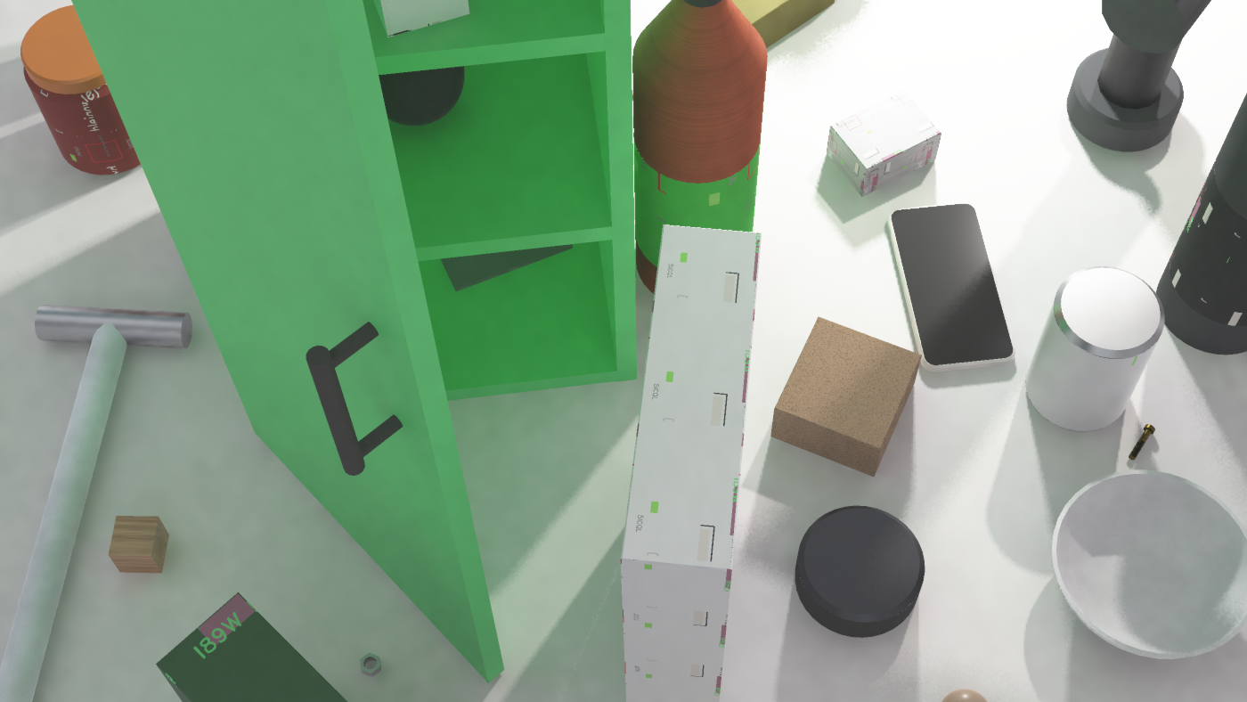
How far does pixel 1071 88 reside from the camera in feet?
4.419

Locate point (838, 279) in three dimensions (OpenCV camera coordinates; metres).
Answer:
(0.164, -0.055, 1.280)

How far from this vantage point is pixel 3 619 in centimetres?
114.6

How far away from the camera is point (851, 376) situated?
46.73 inches

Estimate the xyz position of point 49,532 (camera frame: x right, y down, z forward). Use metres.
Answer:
(-0.394, 0.124, 1.152)

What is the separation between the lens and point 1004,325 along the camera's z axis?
4.091 ft

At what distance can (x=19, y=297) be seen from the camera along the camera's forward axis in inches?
50.53

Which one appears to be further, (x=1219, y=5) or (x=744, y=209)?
(x=1219, y=5)

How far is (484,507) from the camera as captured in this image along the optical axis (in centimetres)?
118.5

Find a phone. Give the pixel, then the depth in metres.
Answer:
(950,288), 1.265 metres

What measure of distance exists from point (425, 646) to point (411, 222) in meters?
0.287

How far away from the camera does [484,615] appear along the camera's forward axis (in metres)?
1.028

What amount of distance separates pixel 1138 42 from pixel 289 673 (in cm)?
76.1

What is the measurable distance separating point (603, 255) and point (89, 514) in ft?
1.343

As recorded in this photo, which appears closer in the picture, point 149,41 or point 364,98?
point 364,98

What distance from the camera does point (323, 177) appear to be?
687 millimetres

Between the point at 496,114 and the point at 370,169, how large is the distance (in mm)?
486

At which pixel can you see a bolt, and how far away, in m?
[1142, 441], 1.197 m

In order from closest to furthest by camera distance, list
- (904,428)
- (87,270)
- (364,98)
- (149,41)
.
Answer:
1. (364,98)
2. (149,41)
3. (904,428)
4. (87,270)
